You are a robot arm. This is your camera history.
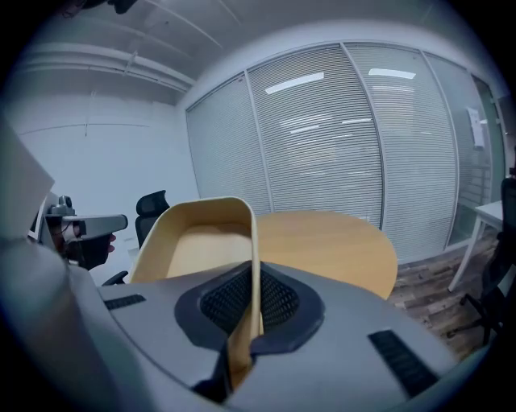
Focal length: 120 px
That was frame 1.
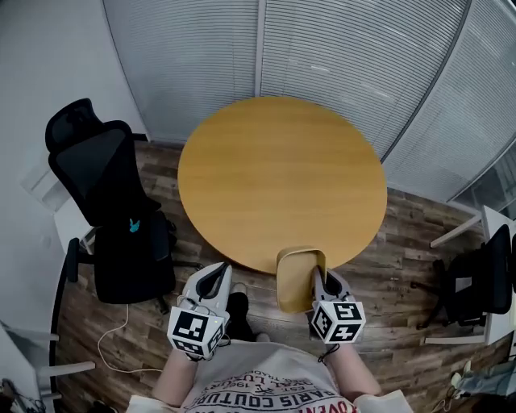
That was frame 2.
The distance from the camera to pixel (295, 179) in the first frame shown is 112 cm.
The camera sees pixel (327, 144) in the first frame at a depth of 92 cm.
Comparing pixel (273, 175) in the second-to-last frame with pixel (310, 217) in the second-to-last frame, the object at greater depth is pixel (273, 175) in the second-to-last frame.
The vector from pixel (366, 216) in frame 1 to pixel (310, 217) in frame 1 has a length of 62 cm.
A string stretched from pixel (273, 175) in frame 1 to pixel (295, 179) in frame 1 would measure 21 cm.
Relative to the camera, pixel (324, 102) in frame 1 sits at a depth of 81 cm.
